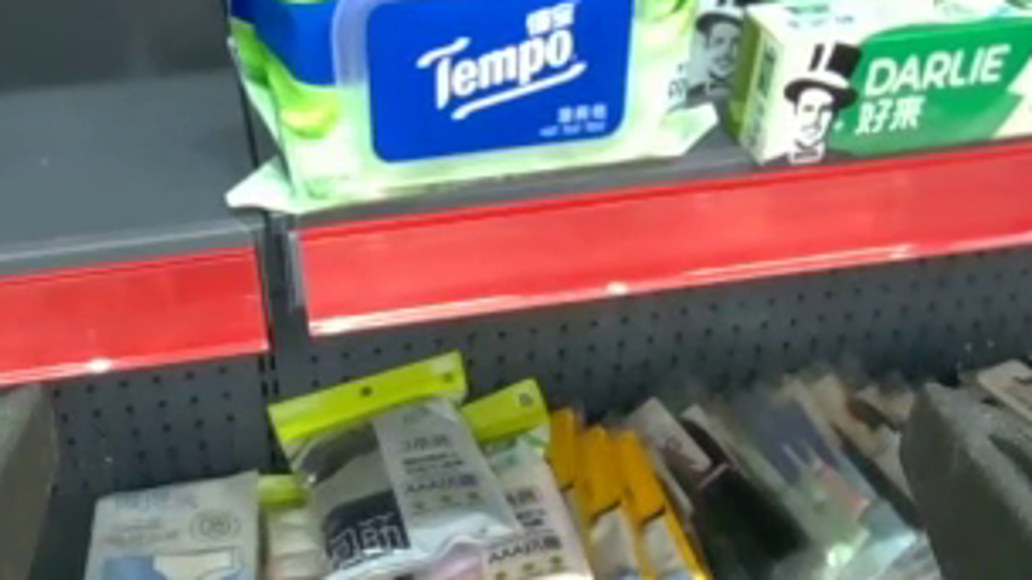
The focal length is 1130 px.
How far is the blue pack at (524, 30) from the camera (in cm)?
41.0
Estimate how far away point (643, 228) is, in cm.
43.8
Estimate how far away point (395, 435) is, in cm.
83.0
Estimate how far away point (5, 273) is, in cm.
40.5
